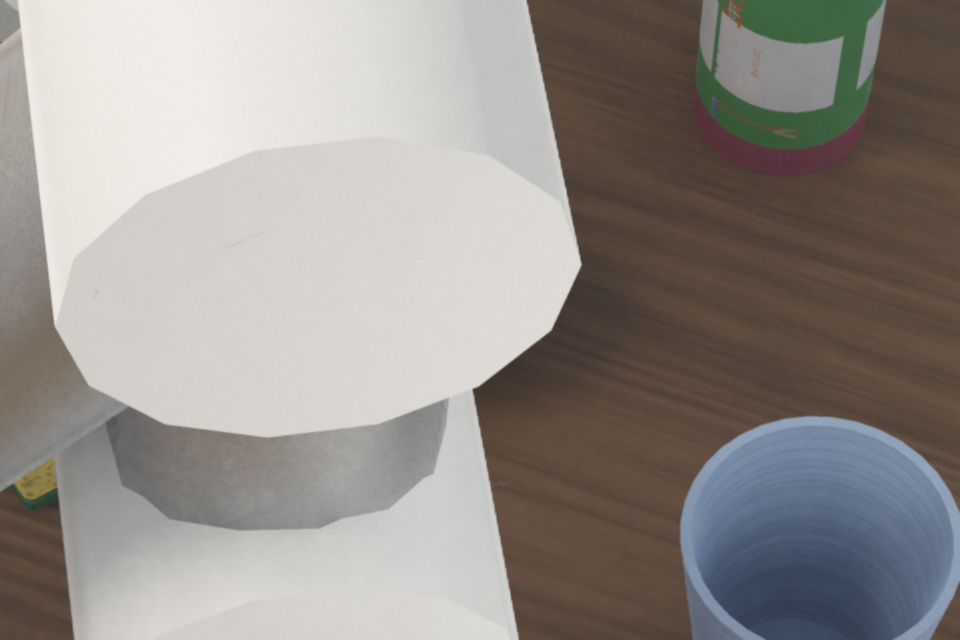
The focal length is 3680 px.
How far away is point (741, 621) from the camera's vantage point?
3.534ft

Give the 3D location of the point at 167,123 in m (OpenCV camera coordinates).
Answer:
(-0.059, -0.037, 0.696)

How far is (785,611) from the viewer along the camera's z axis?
108.2 cm

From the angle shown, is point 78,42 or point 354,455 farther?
point 354,455

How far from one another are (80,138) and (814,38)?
17.49 inches

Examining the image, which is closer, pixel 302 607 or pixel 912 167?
pixel 302 607

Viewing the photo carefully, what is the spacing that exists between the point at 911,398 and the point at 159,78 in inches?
18.78

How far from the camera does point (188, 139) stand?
69.2 centimetres

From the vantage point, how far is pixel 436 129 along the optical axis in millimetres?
694

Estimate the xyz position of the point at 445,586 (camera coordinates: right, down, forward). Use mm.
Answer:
(-8, 61, 842)

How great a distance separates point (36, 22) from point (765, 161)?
463mm

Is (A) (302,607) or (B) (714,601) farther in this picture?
(B) (714,601)

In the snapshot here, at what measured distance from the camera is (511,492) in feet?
3.65

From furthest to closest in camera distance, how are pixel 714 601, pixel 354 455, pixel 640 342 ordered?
pixel 640 342 → pixel 714 601 → pixel 354 455

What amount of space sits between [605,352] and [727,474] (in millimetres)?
131

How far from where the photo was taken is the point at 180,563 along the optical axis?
840mm

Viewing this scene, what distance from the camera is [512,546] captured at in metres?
1.10

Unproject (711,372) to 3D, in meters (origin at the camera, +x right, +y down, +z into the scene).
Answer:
(0.071, 0.016, 1.136)

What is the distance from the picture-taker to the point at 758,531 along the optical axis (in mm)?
1048

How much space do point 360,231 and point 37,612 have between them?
40.4cm

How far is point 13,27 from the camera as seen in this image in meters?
1.18

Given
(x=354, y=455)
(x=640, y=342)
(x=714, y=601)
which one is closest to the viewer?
(x=354, y=455)

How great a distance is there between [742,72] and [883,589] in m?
0.18
